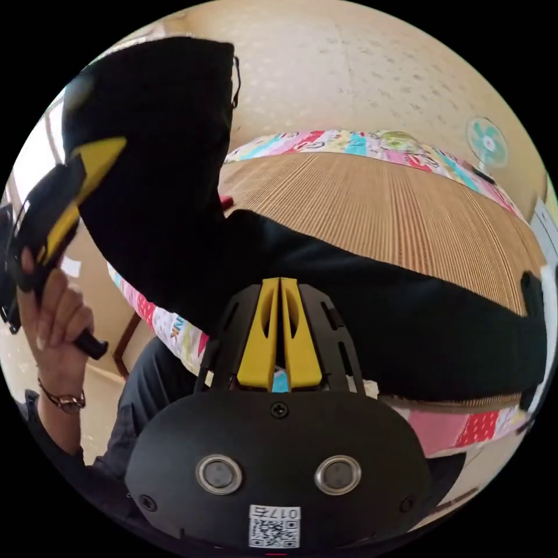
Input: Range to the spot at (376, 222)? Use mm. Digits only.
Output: 307
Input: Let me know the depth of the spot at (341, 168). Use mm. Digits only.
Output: 490
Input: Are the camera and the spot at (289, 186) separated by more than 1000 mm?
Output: No
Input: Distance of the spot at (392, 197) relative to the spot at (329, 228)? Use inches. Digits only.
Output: 9.9
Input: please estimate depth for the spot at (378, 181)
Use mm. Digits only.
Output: 409
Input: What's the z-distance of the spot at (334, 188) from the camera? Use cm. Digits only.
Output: 41.1
